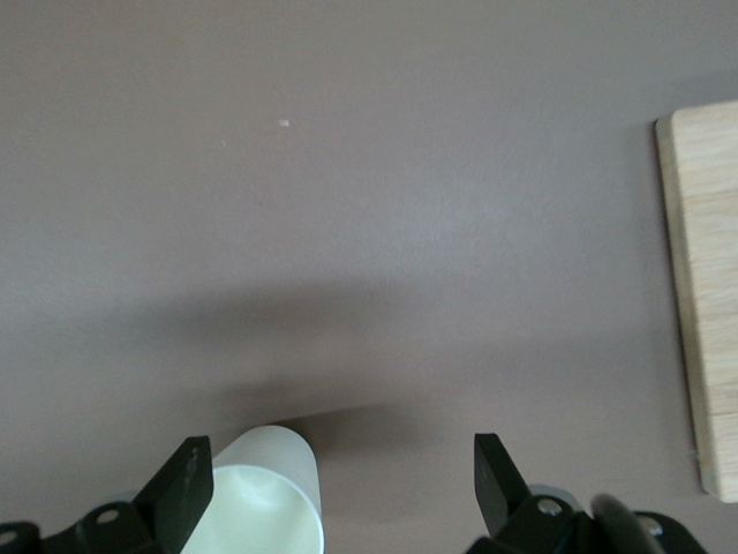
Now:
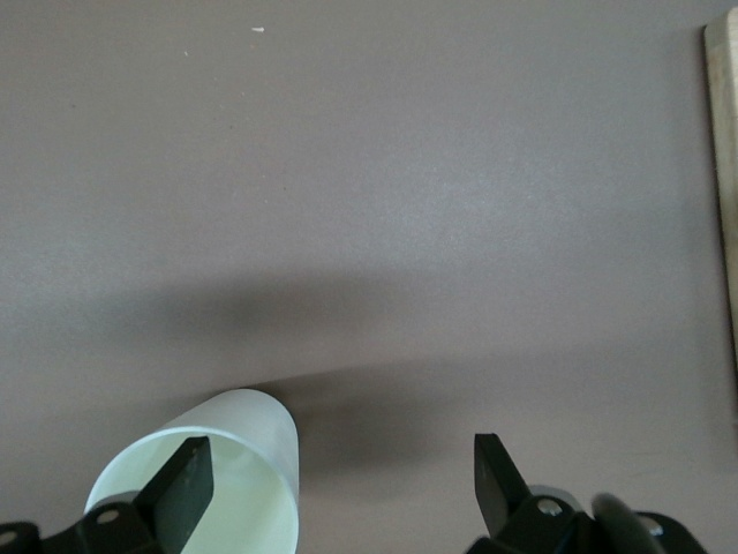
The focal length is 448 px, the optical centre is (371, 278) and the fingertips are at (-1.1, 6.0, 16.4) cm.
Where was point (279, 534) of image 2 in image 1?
[307, 549]
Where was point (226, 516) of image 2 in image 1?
[256, 536]
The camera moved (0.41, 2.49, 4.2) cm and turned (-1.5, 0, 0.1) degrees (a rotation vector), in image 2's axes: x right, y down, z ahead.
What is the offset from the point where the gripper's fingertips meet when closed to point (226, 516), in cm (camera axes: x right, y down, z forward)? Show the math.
In image 1: (256, 536)
Lens distortion: small
Corrected for the turn = (256, 536) rotated by (1.5, 0, -0.1) degrees = (258, 521)
Shift in x = 258 − 226 = 32 px
Pixels from centre = 258 − 371 = -113 px
Depth = (focal length × move right − pixels from centre × move ahead) / shift = (448 × 0.41 − (-113) × 4.2) / 32 = (183.68 − (-474.6)) / 32 = 658.28 / 32 = 20.6 cm
Right of the camera ≈ -6.8 cm
Down from the camera ≈ 11.1 cm
Offset = (right, down, depth) − fingertips = (-6.8, 11.1, 20.6) − (-1.1, 6.0, 16.4) = (-5.7, 5.1, 4.2) cm
Between the fingers? no
